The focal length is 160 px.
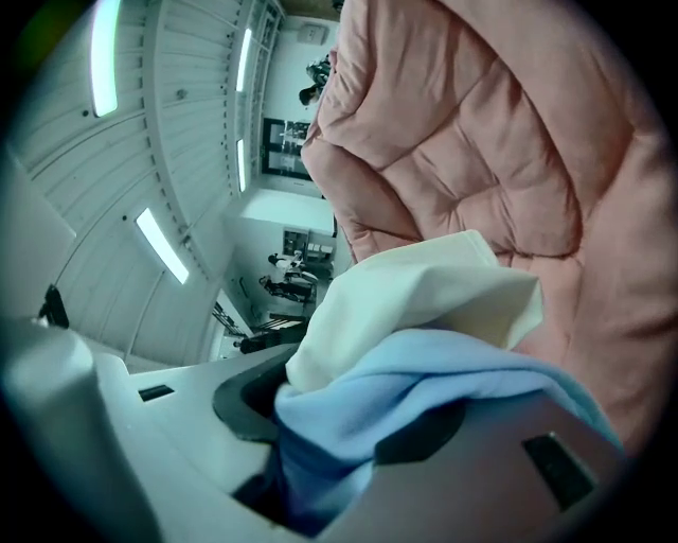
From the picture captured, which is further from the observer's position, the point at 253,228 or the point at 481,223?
the point at 253,228

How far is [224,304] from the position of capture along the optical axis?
4.10 meters

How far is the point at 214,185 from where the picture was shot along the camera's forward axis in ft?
8.55

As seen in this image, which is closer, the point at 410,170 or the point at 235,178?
the point at 410,170

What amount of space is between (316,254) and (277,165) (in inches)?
124.51

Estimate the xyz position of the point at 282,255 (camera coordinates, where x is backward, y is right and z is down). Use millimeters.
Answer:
(-4085, -1472, -361)

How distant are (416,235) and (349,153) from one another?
0.920ft

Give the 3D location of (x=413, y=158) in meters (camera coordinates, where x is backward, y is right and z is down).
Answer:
(-0.274, 0.155, -0.227)

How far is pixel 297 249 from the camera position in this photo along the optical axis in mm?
4041

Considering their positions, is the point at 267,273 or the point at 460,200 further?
the point at 267,273

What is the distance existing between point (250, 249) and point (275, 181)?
2.23 metres

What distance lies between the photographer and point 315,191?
461.9 cm

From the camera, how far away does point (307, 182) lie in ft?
14.58

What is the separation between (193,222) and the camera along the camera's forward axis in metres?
2.20

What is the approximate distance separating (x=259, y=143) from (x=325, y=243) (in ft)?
11.57

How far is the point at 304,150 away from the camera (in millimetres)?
415

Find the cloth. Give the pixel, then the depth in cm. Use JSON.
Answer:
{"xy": [424, 308], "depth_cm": 6.9}

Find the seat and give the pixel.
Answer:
(478,127)

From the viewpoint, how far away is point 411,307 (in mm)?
69
